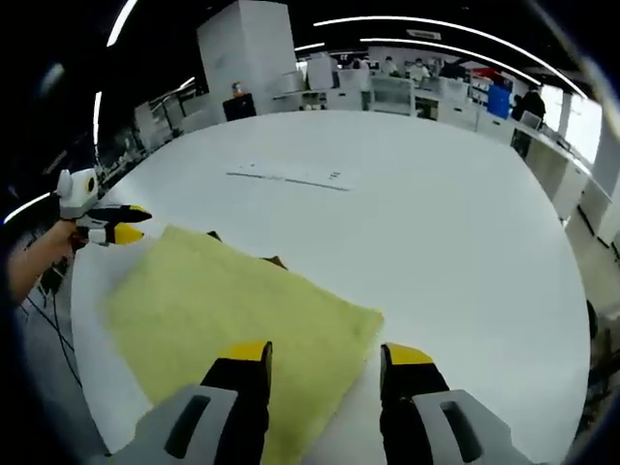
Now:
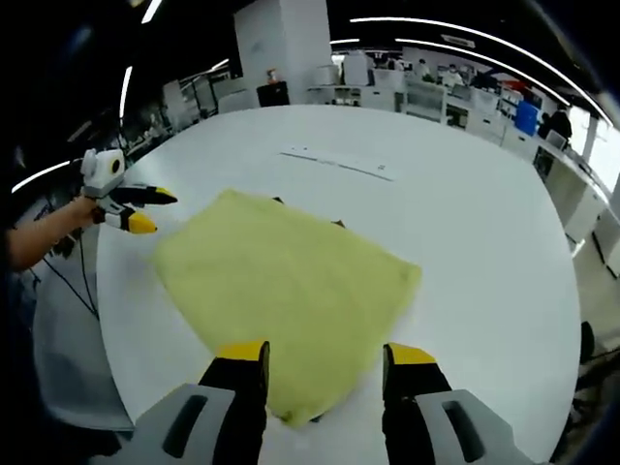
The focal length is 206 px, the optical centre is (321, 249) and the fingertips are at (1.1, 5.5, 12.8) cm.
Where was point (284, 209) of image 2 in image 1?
[219, 247]
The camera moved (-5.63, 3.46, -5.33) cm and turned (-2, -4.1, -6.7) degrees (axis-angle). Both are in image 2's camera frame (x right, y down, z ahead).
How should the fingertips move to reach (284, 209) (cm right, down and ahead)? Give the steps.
In image 1: (219, 247)
Lens distortion: too large to triangulate
Depth by eye ≈ 30.3 cm
Right of the camera ≈ -5.7 cm
Down from the camera ≈ -6.1 cm
Offset = (right, down, depth) - fingertips = (-5.7, -6.1, 30.3) - (1.1, 5.5, 12.8) = (-6.8, -11.6, 17.5) cm
Between the fingers? no
